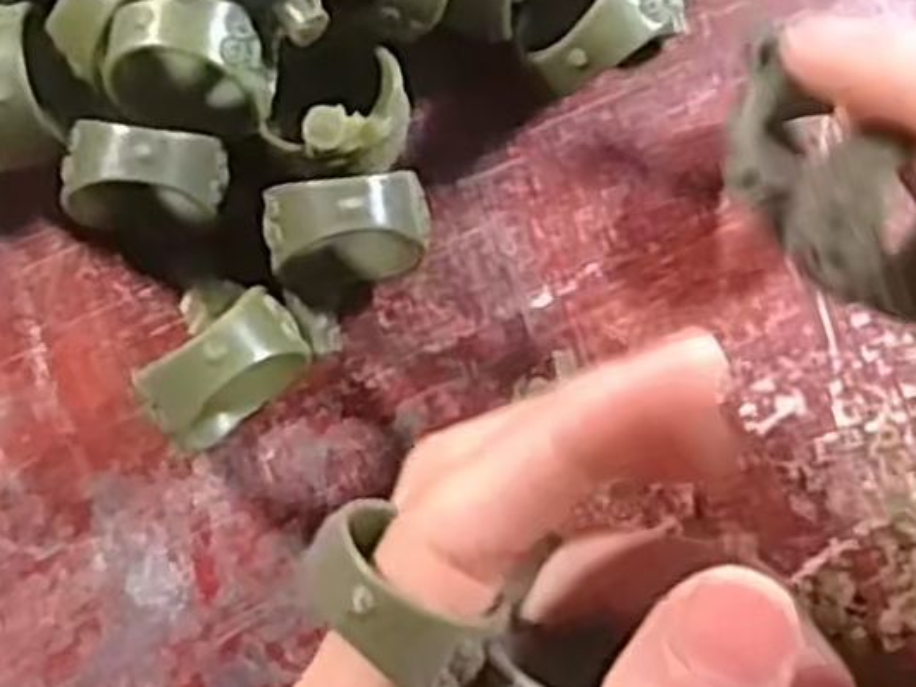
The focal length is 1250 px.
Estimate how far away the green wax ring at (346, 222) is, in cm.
21.5
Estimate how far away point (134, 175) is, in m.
0.208
